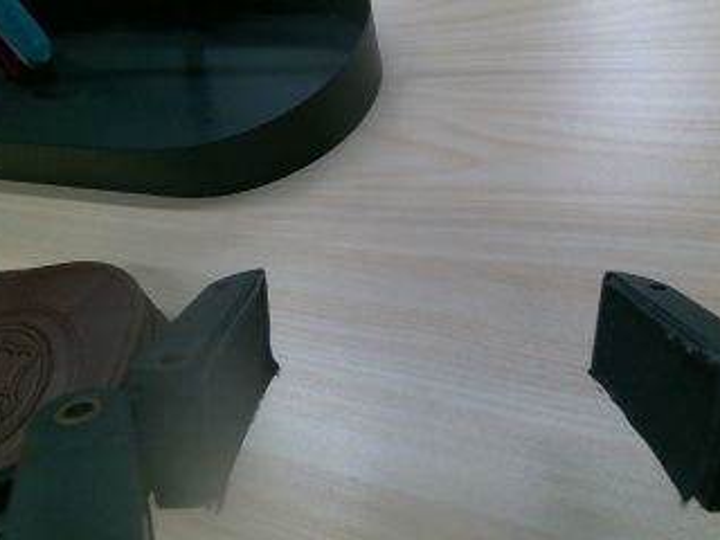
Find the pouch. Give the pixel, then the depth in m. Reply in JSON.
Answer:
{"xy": [14, 361], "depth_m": 0.159}

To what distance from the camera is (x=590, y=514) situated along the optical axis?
0.409ft

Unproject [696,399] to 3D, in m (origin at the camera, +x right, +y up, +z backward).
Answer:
(0.049, -0.019, -0.068)

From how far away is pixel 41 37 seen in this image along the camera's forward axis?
31.2 centimetres

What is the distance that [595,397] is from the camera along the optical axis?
141mm

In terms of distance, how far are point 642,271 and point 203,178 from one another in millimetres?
176

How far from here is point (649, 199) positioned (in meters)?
0.176

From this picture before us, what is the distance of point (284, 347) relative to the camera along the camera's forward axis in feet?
0.568

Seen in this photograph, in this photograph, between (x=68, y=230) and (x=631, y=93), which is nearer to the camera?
(x=631, y=93)

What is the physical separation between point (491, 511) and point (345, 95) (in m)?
0.172

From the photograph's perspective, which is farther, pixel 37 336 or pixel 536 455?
pixel 37 336

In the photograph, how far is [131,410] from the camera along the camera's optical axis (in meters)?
0.066

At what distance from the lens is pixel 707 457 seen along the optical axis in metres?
0.067

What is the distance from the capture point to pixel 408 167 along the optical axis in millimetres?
210

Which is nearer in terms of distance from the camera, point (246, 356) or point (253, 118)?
point (246, 356)

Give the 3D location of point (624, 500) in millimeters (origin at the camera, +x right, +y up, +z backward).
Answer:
(70, -61, -125)

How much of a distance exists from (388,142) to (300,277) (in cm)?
7.8

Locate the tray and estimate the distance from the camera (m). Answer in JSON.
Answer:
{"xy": [172, 169], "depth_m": 0.212}

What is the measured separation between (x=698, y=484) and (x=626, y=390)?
0.068ft
